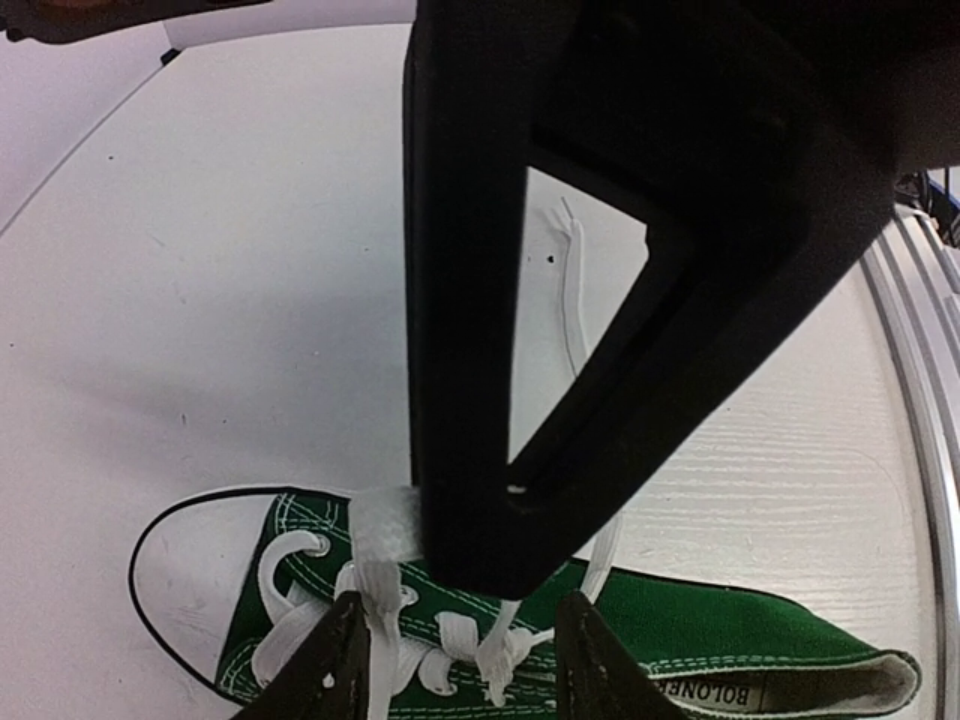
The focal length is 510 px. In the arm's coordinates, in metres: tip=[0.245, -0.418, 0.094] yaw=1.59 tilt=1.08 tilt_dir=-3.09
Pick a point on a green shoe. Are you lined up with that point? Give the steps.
Green shoe: pixel (728, 651)
Where the gripper would land if lowered vertically: (468, 609)
Gap right in the picture ≈ 0.073 m
Gap up in the picture ≈ -0.014 m
Picture right, in the arm's axes = (cos(yaw), sin(yaw)) = (cos(1.59), sin(1.59)) = (-0.019, 1.000)
Picture up, in the arm's axes = (-sin(yaw), cos(yaw)) = (-1.000, -0.019)
Move = gap right × picture right + gap up × picture up = 0.073 × (-0.019, 1.000) + (-0.014) × (-1.000, -0.019) = (0.013, 0.073) m
Goal = tip + move = (0.245, -0.418) + (0.013, 0.073) = (0.258, -0.345) m
Distance to move = √(0.013² + 0.073²) = 0.074 m
Lined up (within 0.02 m)? 0.074 ≥ 0.02, so no
